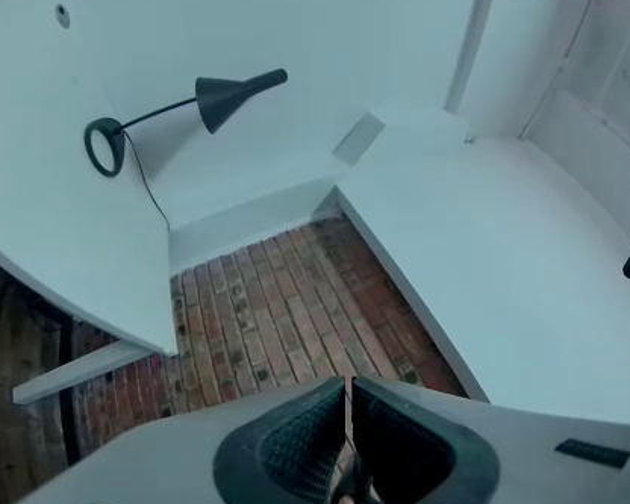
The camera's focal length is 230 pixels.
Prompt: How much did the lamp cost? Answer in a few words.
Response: Can't tell from the photo.

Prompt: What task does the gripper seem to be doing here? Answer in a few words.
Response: Unclear; perhaps moving through a room.

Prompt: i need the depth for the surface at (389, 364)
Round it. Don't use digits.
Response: Sixty centimetres

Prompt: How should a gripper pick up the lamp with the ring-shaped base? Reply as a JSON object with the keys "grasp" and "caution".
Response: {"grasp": "close gently around the thin stem or the base", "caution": "avoid pulling on the cord or squeezing the shade hard"}

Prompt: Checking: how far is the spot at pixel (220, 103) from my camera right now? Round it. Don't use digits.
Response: Forty-six centimetres

